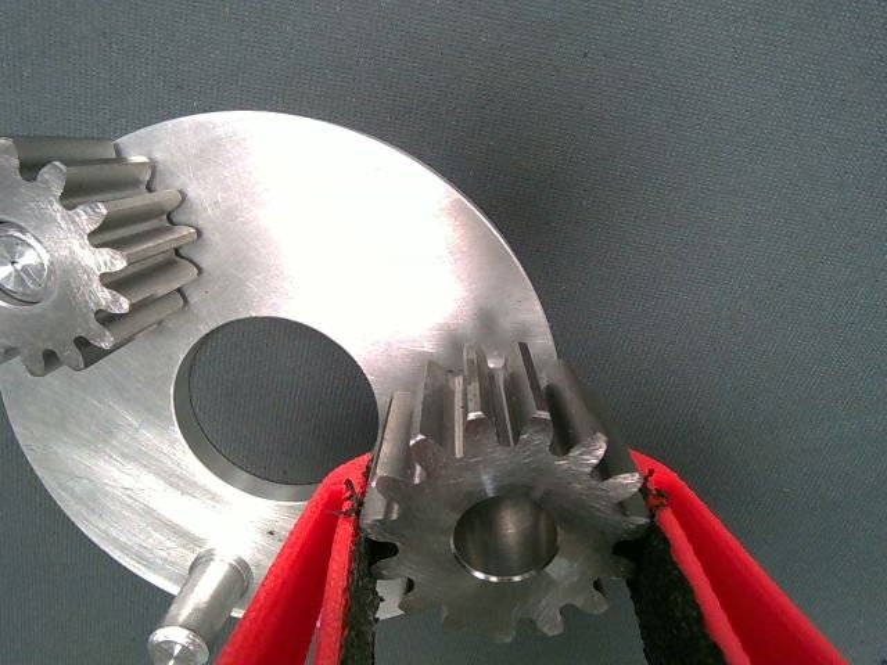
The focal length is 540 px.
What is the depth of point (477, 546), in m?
0.079
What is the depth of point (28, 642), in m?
0.169
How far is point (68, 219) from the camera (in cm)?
8.7
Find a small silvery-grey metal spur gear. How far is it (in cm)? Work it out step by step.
Location: (503, 498)
Edges: (375, 452), (639, 534)
Size in the image = sqrt((639 - 375)**2 + (534 - 452)**2) = 276 px
Physical size ~ 3.9 cm
Distance = focal length * physical size / size in the image = 540 * 3.9 / 276 = 7.6 cm
